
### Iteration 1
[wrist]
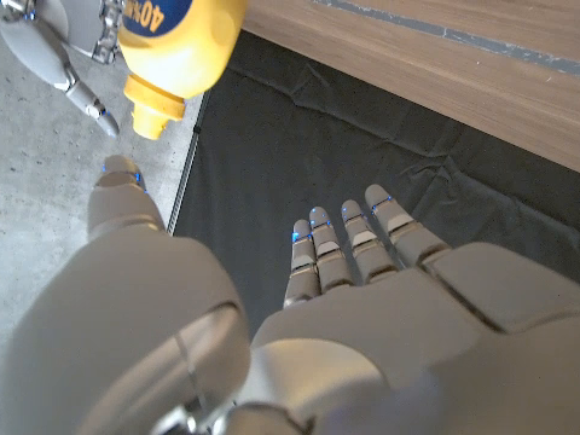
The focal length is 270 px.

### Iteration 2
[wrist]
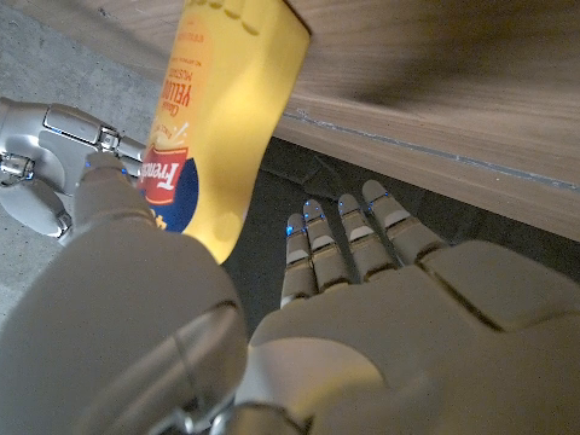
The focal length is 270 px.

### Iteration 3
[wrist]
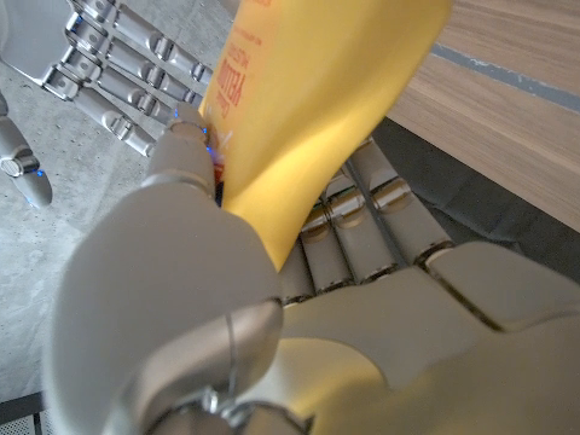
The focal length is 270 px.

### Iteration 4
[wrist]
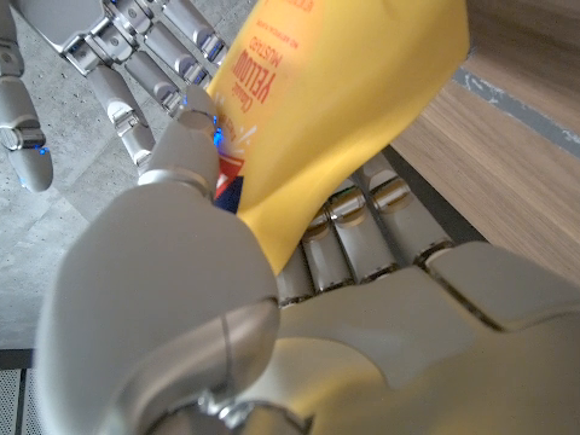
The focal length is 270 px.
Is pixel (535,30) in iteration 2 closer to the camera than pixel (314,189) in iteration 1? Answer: yes
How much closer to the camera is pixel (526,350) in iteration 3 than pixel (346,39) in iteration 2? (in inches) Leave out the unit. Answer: 3.6
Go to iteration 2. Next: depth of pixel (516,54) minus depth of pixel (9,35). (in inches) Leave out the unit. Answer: -19.8
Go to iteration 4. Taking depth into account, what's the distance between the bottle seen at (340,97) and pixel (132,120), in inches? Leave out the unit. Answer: 6.2
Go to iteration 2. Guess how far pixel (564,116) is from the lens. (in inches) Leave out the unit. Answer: 4.8
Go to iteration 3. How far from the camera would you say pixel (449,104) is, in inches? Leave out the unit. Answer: 12.5
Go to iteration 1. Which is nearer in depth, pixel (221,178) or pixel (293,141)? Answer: pixel (293,141)
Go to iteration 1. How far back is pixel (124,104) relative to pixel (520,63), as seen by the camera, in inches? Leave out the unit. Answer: 24.1
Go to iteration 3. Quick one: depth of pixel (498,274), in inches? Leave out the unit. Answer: 2.4
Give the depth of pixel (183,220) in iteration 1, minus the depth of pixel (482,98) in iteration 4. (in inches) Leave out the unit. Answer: 31.7
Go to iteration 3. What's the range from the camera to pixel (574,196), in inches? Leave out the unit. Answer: 11.4
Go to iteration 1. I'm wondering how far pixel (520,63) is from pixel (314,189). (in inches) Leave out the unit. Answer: 17.6
